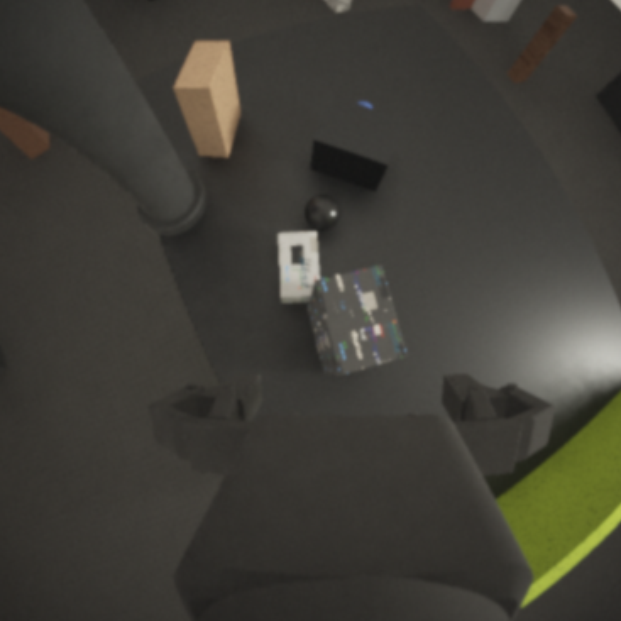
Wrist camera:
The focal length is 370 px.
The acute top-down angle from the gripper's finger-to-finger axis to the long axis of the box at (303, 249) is 85 degrees.
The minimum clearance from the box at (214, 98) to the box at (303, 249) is 14.0 centimeters.
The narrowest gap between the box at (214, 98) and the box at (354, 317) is 22.5 centimeters.
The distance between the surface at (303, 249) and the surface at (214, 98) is 19.2 centimeters.
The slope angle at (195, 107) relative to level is 90 degrees.
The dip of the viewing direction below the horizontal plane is 81 degrees.
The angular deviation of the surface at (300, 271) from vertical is 90 degrees.
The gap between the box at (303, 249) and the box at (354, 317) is 0.5 centimeters.
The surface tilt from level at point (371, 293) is 0 degrees.
